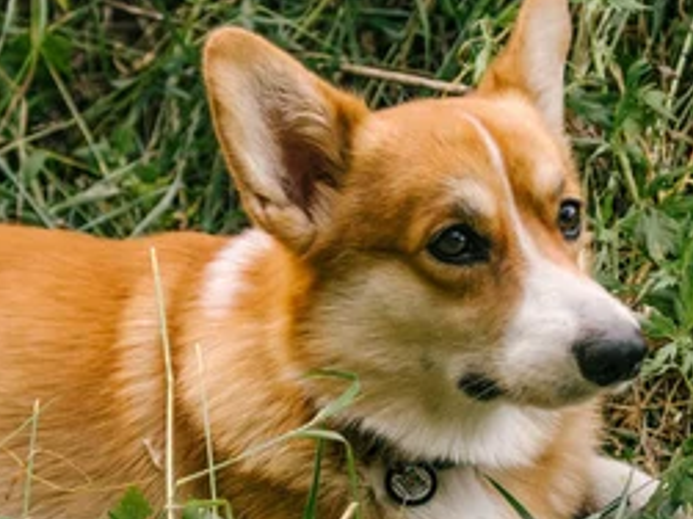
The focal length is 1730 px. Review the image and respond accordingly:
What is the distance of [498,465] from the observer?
295 centimetres

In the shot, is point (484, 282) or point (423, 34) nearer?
point (484, 282)

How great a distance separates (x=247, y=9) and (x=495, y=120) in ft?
3.55

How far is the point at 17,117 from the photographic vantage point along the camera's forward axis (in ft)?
12.9

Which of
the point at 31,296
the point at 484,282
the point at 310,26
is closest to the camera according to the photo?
the point at 484,282

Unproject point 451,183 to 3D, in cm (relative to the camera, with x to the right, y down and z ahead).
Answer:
(17, -12, 279)

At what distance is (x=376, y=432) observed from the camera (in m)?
2.90

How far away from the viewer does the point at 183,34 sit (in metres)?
3.87

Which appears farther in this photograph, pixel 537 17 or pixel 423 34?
pixel 423 34

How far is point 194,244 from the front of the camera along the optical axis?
3.33 meters

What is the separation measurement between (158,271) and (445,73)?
0.96 meters

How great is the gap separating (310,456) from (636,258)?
0.82 metres

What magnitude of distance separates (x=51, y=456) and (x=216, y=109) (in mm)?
821

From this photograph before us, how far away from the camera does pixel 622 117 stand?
3.35 metres

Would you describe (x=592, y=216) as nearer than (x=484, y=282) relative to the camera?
No

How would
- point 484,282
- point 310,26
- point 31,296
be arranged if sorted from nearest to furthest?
point 484,282 → point 31,296 → point 310,26

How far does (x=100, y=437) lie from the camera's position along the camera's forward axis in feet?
10.5

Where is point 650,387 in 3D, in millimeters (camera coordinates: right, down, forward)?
(572, 243, 3334)

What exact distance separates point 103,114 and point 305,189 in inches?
47.4

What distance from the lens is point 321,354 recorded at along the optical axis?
9.48ft

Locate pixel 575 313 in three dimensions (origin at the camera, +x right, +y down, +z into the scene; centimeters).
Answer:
(34, 8, 265)

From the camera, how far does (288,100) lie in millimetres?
2867

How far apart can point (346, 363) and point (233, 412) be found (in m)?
0.24
